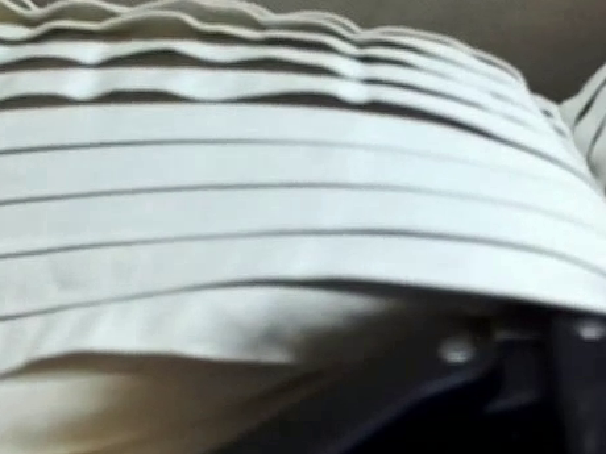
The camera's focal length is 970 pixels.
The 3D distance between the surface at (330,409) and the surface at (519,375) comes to 1.1 inches.
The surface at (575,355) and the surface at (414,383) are 0.8 inches apart.
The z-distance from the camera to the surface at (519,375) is 4.9 inches.
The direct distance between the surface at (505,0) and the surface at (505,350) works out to 8.1 inches.
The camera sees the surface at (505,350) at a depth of 5.1 inches.
